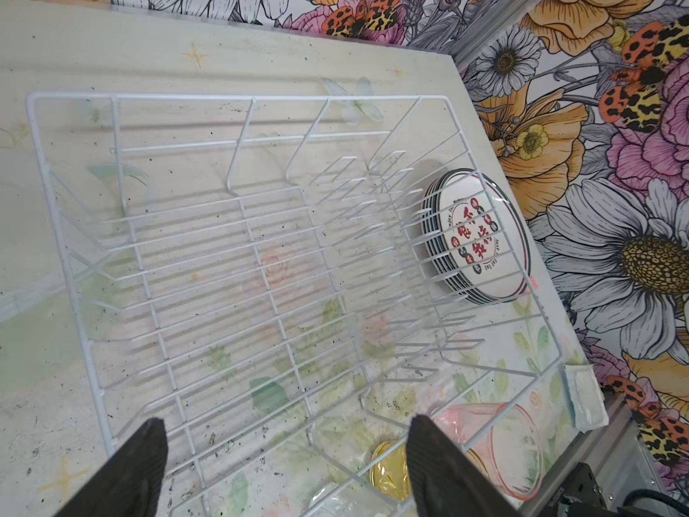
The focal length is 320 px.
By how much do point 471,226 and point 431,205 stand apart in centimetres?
9.4

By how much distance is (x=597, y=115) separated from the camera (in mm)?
659

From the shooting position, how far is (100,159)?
0.923 feet

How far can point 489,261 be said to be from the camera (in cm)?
54.5

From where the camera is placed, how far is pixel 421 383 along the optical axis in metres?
0.442

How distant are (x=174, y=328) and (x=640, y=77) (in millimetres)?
786

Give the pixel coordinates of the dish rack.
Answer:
(189, 101)

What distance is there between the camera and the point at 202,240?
320mm

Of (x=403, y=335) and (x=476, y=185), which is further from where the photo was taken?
(x=476, y=185)

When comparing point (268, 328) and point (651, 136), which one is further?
point (651, 136)

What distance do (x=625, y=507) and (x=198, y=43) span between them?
0.747m

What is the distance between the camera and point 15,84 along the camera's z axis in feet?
0.832

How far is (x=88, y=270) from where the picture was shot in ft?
0.833

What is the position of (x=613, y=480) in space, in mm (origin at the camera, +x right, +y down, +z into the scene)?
(431, 342, 625)

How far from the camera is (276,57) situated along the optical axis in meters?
0.453

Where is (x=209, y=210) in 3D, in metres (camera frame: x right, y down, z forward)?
(-0.149, -0.049, 0.334)

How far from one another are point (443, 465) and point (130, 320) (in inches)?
11.06

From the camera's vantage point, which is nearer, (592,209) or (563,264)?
(592,209)
